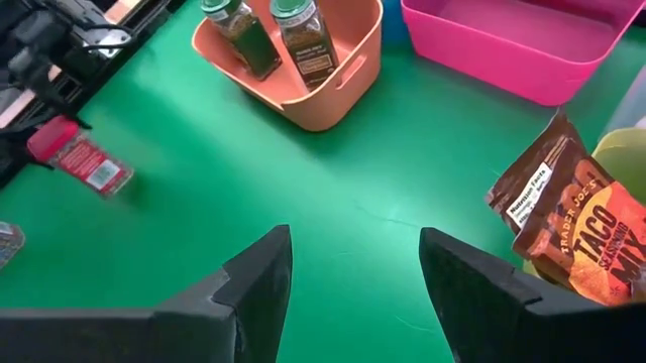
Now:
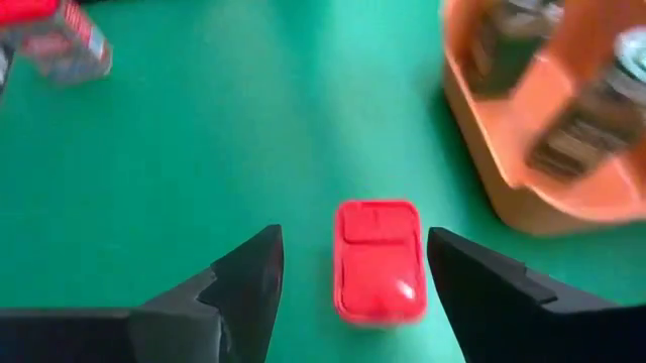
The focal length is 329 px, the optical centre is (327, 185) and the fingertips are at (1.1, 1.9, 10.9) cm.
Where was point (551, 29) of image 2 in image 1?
[252, 16]
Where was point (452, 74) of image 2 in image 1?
[231, 77]
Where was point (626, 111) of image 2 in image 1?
[300, 32]
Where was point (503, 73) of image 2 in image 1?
[258, 55]
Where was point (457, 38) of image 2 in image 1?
[220, 56]
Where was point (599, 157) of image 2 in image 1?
[325, 60]
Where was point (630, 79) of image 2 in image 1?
[284, 19]
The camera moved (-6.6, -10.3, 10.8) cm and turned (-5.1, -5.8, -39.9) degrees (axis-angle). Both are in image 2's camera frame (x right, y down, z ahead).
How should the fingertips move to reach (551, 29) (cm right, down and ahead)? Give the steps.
Match in image 1: (252, 16)
Lens distortion: small
Without the rotation = (252, 16) rotated by (5.1, 5.8, 39.9) degrees = (423, -19)
Disparity in x = 423 - 551 = -128 px
Pixels from centre = 423 - 327 = 96 px
Depth = (focal length * move right - pixels from centre * move ahead) / disparity = (329 * (-6.6) - 96 * 10.8) / (-128) = (-2171.4 - 1036.8) / (-128) = -3208.2 / (-128) = 25.1 cm
Right of the camera: about 17.3 cm
Down from the camera: about -12.0 cm
Offset = (right, down, depth) - fingertips = (17.3, -12.0, 25.1) - (1.1, 1.9, 10.9) = (16.2, -13.9, 14.2) cm
Between the fingers? no
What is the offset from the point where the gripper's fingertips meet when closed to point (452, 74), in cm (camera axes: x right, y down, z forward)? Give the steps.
Match in image 1: (231, 77)
Lens distortion: small
Without the rotation = (231, 77) rotated by (5.1, 5.8, 39.9) degrees = (364, 20)
Disparity in x = 364 - 452 = -88 px
Pixels from centre = 364 - 327 = 37 px
Depth = (focal length * move right - pixels from centre * move ahead) / disparity = (329 * (-6.6) - 37 * 10.8) / (-88) = (-2171.4 - 399.6) / (-88) = -2571 / (-88) = 29.2 cm
Right of the camera: about 11.2 cm
Down from the camera: about -10.0 cm
Offset = (right, down, depth) - fingertips = (11.2, -10.0, 29.2) - (1.1, 1.9, 10.9) = (10.1, -11.9, 18.3) cm
Between the fingers? no
